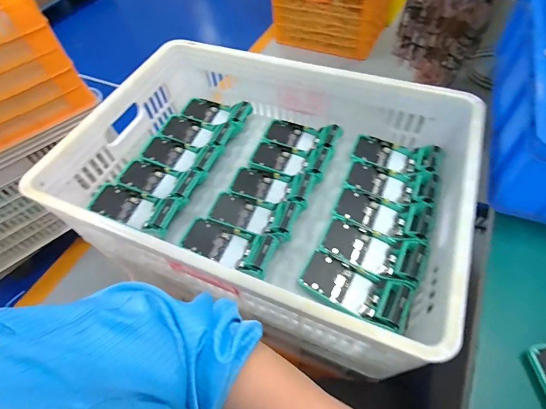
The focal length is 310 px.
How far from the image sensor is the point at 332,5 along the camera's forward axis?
77.92 inches

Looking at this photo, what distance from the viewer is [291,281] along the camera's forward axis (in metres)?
0.540

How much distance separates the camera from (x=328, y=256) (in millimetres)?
552

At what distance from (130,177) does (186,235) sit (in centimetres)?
20.7

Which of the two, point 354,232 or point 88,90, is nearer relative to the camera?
point 354,232

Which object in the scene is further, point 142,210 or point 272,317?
point 142,210

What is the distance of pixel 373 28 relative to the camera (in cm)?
202.4

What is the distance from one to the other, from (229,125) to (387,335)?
553 mm

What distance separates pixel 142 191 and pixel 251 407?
1.743 ft

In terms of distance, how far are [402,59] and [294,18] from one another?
1.030 meters

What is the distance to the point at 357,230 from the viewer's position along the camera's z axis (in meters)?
0.577

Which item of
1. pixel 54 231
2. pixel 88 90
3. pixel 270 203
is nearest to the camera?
pixel 270 203

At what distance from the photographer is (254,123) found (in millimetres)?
779

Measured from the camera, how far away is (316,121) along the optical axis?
2.417 feet

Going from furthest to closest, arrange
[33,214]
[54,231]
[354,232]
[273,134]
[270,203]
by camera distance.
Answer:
[54,231] > [33,214] > [273,134] > [270,203] > [354,232]

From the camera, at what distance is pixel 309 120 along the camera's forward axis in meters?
0.743

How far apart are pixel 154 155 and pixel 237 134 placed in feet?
0.659

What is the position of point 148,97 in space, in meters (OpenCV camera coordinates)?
(-0.278, -0.237, 0.699)

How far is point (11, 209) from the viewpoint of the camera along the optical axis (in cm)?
102.4

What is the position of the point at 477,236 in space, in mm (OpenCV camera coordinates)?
(302, 47, 463)

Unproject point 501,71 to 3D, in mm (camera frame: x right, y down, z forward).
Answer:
(455, -265, 626)

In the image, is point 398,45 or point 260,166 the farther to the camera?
point 398,45

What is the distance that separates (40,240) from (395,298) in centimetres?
127.4
